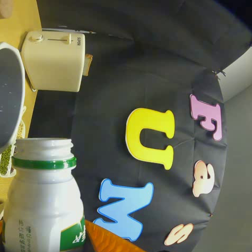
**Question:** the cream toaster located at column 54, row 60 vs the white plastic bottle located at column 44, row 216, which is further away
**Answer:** the cream toaster

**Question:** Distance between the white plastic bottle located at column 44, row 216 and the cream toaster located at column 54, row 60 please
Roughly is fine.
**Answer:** 369 millimetres

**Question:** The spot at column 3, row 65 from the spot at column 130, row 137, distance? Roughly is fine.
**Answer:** 669 millimetres

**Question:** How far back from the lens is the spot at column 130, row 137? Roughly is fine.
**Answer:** 740 millimetres

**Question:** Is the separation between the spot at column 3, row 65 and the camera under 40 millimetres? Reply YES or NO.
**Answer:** NO

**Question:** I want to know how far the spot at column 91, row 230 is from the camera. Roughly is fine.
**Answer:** 105 millimetres

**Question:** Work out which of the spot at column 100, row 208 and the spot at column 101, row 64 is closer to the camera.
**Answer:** the spot at column 100, row 208

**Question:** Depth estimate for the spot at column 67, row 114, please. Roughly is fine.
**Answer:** 667 millimetres

